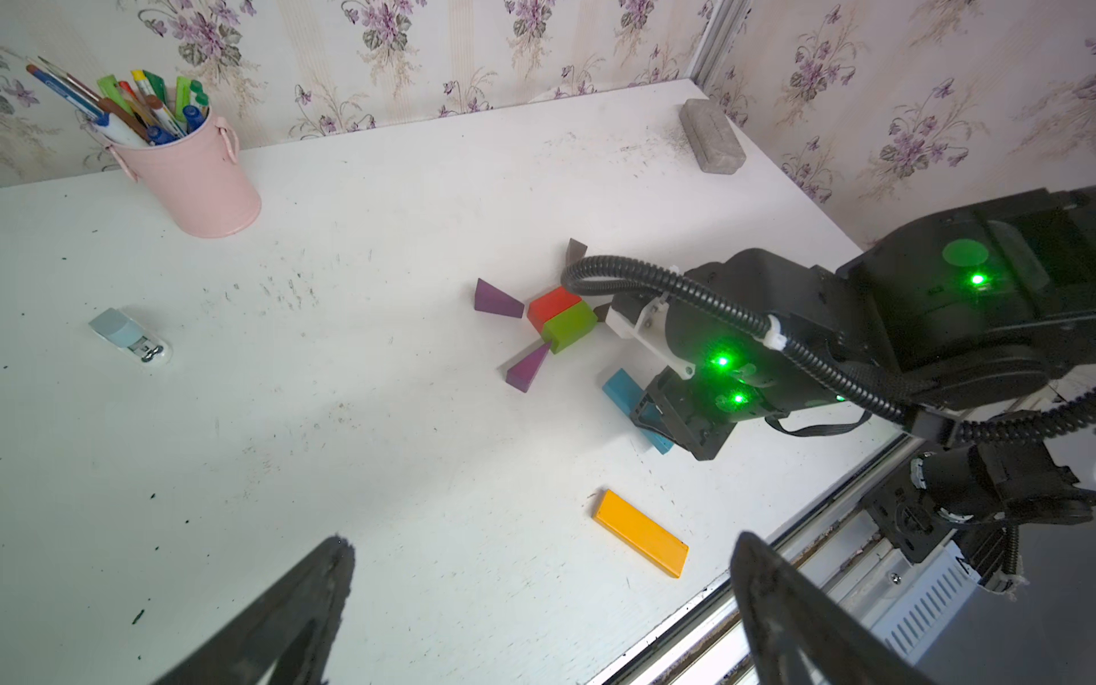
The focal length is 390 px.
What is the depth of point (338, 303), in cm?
44.2
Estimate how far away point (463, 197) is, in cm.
55.1
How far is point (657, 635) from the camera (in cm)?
34.4
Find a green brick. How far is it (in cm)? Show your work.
Location: (576, 319)
Opposite edges: (545, 341), (592, 311)
Size in the image = √((592 - 545)² + (341 - 311)²) = 56 px
Real size ≈ 6.6 cm
Distance = focal length · real size / size in the image = 390 · 6.6 / 56 = 46.0 cm
